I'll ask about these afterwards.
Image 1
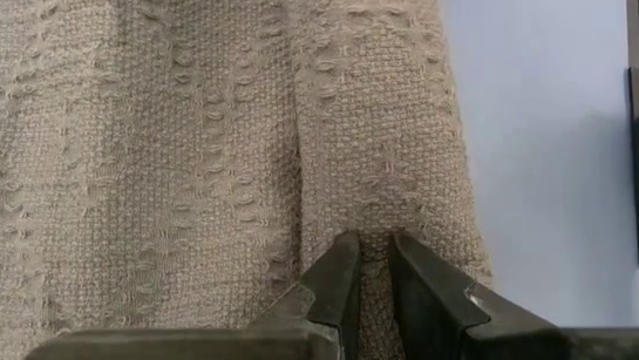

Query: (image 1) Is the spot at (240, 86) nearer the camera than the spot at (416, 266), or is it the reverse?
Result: spot at (416, 266)
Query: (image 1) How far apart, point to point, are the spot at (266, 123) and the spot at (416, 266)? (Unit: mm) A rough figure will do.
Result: 70
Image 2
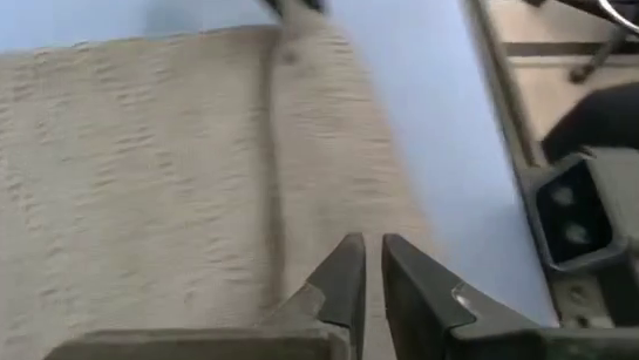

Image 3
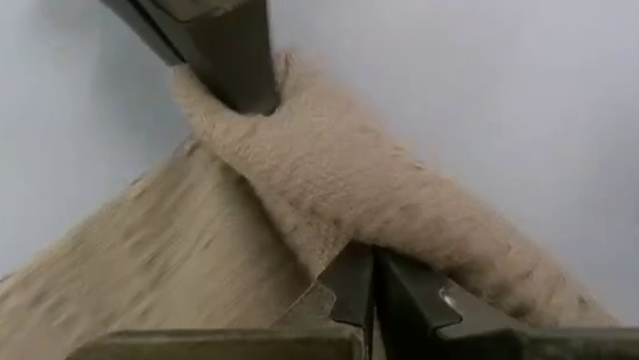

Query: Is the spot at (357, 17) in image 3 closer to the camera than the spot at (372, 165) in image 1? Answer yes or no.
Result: No
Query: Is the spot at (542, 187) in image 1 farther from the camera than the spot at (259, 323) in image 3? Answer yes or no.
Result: Yes
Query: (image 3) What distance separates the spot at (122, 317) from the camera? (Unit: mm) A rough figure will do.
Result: 118
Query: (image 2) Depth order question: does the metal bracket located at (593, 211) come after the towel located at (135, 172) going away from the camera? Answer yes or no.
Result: No
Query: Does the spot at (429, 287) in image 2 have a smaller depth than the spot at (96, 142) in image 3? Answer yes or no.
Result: Yes
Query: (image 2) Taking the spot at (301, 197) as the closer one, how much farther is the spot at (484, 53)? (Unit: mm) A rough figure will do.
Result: 68
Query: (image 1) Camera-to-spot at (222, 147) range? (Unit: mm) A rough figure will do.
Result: 127
